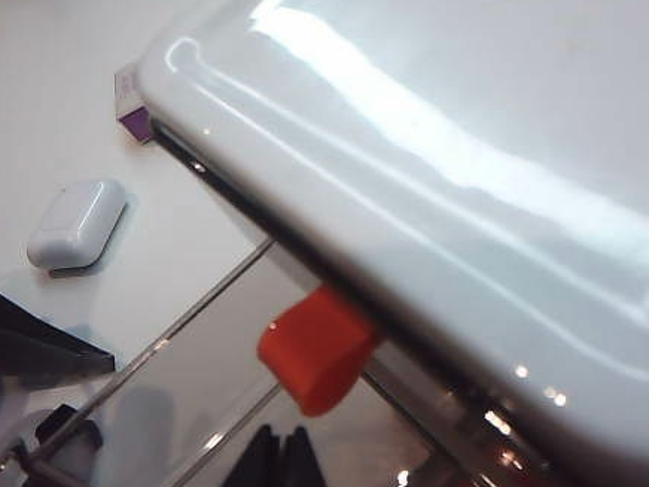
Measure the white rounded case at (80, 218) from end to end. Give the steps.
Real size ≈ 5.5 cm
Endpoints: (52, 272), (100, 181)
Apparent size = sqrt((100 - 52)^2 + (272 - 181)^2) = 103 px
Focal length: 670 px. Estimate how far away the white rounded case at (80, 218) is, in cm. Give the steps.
Depth = focal length * real size / apparent size = 670 * 5.5 / 103 = 35.8 cm
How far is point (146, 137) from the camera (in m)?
0.42
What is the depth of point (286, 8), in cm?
13.1
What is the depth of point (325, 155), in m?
0.10
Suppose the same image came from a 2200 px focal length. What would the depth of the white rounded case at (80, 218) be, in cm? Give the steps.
Depth = focal length * real size / apparent size = 2200 * 5.5 / 103 = 117.5 cm
